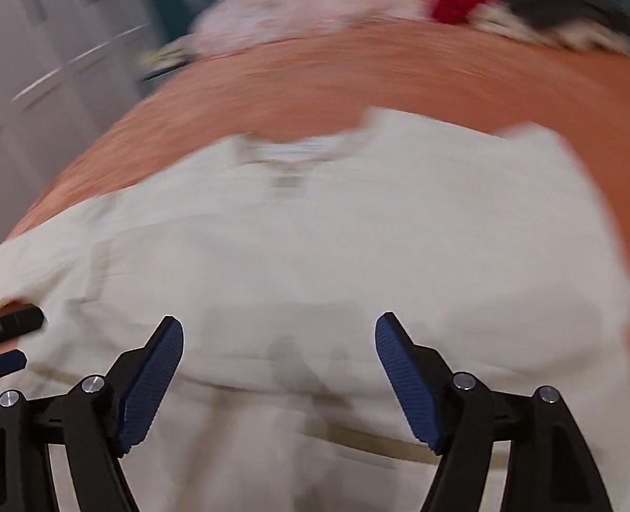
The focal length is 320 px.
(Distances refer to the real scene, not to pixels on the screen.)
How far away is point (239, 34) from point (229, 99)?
67.6 cm

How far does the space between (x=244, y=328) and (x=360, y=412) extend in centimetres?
10.6

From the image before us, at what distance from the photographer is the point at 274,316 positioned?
0.231 metres

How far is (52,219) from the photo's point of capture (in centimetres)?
40.1

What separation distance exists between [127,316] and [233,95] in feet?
1.862

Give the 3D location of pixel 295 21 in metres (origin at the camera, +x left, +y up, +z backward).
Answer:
(0.046, 0.860, -0.955)

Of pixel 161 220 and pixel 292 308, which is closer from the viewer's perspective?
pixel 292 308

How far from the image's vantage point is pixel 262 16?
99.8 cm

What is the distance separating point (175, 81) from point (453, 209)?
1.120 metres

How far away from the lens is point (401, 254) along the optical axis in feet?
0.780

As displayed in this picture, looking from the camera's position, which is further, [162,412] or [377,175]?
[377,175]

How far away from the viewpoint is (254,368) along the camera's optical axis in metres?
0.205

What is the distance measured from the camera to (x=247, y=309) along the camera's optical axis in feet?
0.788

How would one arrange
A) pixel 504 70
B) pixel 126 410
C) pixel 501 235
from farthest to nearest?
pixel 504 70 > pixel 501 235 > pixel 126 410

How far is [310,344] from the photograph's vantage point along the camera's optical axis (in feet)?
0.685

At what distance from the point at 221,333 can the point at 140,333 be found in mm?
77

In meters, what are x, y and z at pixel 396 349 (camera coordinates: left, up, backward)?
(-0.028, -0.032, -0.104)

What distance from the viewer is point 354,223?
273 millimetres

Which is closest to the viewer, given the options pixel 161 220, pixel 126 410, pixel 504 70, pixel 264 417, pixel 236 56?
pixel 126 410

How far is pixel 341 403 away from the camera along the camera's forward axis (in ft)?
0.570

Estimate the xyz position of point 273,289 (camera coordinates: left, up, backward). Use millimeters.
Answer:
(32, -26, -249)

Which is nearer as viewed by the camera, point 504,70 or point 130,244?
point 130,244

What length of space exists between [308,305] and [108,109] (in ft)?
5.685
